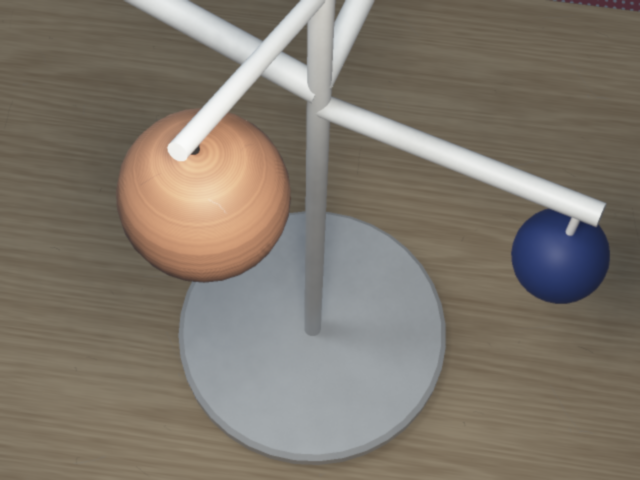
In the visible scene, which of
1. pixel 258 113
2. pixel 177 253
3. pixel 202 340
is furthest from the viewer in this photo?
pixel 258 113

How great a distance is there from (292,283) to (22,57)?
0.248 m

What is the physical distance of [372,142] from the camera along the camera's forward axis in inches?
31.03

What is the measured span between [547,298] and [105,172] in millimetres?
369

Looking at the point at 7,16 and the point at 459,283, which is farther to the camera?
the point at 7,16

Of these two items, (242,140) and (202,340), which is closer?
(242,140)

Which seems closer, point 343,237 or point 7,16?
point 343,237

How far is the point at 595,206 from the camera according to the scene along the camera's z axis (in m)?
0.458

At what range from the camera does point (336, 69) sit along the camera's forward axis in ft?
1.567

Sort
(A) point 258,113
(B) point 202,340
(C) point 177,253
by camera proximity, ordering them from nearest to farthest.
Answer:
(C) point 177,253 → (B) point 202,340 → (A) point 258,113

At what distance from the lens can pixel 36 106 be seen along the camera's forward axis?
2.612 feet

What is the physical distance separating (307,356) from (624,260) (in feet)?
0.682

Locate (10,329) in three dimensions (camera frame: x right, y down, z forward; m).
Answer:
(-0.185, 0.053, 0.729)

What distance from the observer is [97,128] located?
2.591 feet

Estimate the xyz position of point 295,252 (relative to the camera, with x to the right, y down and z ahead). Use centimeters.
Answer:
(-1.5, 0.8, 73.8)

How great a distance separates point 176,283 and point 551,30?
1.013 feet

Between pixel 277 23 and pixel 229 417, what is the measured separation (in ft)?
0.926

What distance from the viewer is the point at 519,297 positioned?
74.3 cm

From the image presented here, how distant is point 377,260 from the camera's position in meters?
0.737

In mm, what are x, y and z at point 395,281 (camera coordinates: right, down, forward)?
(45, 25, 731)

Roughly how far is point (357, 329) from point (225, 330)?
0.077m

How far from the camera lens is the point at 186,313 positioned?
72.0 cm

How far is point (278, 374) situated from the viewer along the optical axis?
704 millimetres
